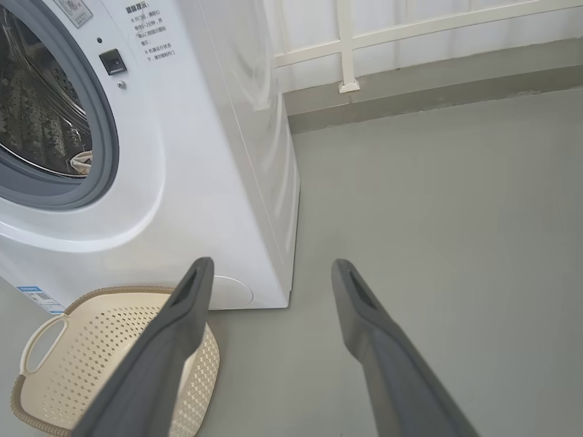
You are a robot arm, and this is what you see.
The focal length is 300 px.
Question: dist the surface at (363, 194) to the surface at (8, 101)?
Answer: 76.8 cm

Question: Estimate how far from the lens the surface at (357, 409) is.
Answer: 39.4 cm

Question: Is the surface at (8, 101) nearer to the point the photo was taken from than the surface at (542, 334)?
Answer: no

